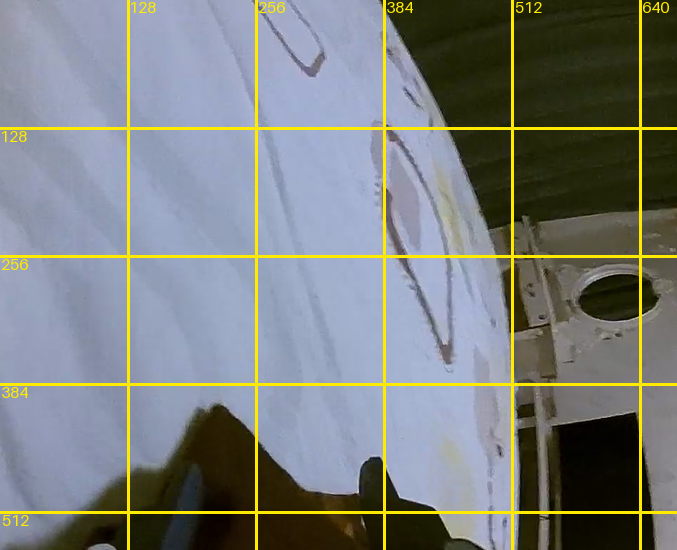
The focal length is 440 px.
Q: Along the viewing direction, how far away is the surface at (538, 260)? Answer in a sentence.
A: Its depth is about 2.49m.
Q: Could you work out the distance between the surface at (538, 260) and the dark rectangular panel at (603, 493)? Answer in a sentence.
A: I get 1.43m.
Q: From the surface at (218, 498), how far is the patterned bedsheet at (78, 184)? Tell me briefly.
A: Estimated: 0.10m.
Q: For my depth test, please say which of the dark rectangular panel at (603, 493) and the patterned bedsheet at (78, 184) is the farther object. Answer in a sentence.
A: The dark rectangular panel is the farther one.
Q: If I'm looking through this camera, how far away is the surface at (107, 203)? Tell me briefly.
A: About 0.11m.
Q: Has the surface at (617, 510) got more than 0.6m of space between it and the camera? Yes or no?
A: yes
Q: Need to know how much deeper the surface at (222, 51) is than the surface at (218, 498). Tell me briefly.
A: 0.08m farther.
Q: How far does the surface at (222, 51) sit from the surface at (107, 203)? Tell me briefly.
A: Looks like 0.13m.
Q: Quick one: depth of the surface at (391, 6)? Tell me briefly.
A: Somewhere near 2.03m.
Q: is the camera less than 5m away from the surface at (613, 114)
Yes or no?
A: yes
